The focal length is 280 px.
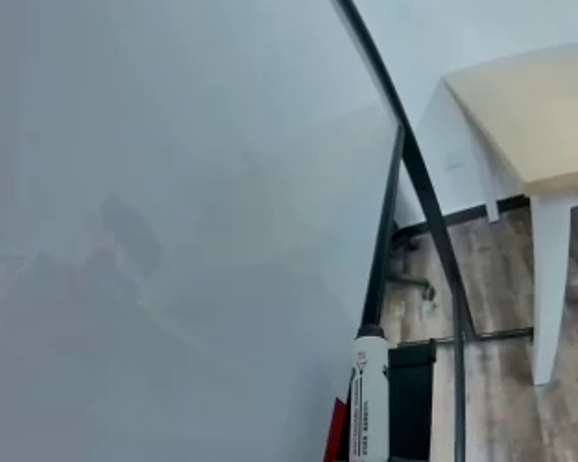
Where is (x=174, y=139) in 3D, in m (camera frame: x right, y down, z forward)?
(-0.044, -0.036, 0.112)

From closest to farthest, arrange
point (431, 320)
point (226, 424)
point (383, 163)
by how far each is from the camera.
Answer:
point (226, 424) < point (383, 163) < point (431, 320)

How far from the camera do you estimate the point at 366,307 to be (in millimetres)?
189

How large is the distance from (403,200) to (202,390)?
1441 millimetres

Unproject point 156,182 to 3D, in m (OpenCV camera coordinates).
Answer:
(-0.046, -0.018, 0.100)

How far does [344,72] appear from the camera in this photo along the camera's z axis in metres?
0.309

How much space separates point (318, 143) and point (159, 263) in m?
0.150

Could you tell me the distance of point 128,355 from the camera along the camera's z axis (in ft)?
0.238

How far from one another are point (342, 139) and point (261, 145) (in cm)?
11.8

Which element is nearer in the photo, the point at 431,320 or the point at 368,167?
the point at 368,167

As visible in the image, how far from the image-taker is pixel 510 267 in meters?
0.977

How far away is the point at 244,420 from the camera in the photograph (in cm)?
8.9

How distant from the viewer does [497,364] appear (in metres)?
0.698

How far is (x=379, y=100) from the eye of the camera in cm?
41.3

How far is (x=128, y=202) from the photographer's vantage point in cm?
9.0

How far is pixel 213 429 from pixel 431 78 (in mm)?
1338

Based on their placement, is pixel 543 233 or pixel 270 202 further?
pixel 543 233

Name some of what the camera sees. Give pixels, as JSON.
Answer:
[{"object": "whiteboard", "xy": [37, 220]}]
